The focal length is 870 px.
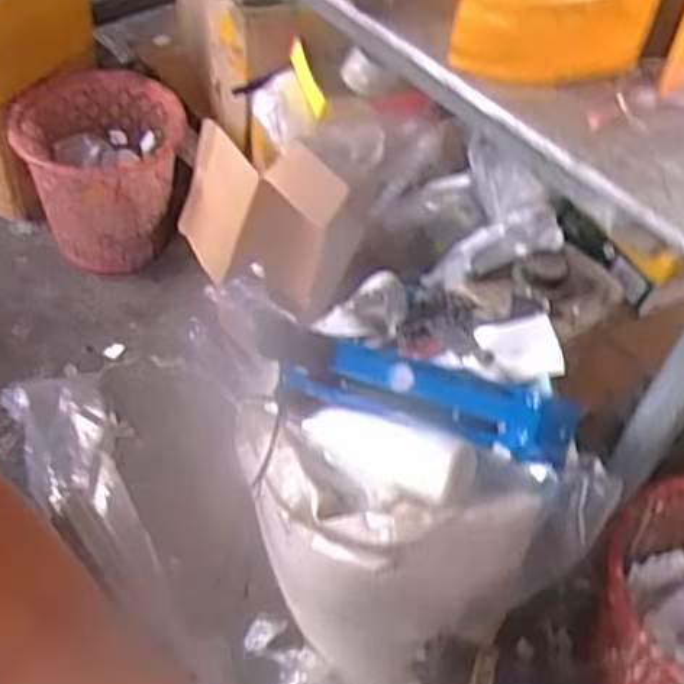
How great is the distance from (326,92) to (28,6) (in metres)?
0.55

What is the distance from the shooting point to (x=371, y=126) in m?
1.33

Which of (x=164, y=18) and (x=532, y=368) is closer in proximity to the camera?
(x=532, y=368)

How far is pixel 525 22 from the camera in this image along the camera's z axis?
556 millimetres

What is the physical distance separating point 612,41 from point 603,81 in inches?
0.96

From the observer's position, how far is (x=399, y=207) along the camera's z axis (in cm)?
132.2

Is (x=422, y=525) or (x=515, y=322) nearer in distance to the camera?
(x=422, y=525)

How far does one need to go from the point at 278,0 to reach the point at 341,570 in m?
0.85

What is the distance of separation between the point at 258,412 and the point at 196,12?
2.823 feet

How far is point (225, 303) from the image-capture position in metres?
1.41

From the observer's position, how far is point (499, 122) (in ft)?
1.90

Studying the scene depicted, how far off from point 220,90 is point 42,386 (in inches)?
43.15

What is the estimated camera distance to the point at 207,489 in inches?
48.70

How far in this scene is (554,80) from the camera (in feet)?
1.95

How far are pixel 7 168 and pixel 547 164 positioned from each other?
1.19 m

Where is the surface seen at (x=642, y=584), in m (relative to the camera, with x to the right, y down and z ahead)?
(0.370, 0.303, 1.113)

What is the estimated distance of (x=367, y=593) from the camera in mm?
868

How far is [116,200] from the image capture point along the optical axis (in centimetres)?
137.6

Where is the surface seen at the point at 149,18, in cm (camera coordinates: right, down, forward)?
(-40.9, -68.2, 186.2)

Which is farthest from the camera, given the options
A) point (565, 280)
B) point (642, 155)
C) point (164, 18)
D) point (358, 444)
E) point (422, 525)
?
point (164, 18)

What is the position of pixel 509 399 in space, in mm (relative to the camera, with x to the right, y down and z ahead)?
(151, 54, 818)

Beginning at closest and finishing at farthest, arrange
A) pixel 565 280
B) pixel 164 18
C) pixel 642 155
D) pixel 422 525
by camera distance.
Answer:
pixel 642 155, pixel 422 525, pixel 565 280, pixel 164 18

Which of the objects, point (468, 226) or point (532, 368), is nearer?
point (532, 368)
